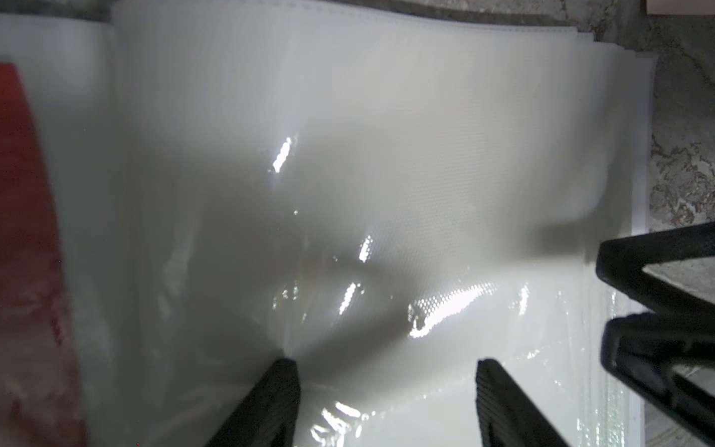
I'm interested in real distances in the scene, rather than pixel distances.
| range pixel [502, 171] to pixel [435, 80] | 4.0 centimeters. |
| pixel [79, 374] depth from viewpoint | 9.2 centimeters. |
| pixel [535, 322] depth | 13.6 centimeters. |
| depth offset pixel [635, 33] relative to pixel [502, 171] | 3.4 centimeters. |
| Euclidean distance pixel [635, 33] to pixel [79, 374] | 24.8 centimeters. |
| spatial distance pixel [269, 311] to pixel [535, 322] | 10.6 centimeters. |
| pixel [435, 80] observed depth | 10.2 centimeters. |
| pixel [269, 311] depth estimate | 9.7 centimeters. |
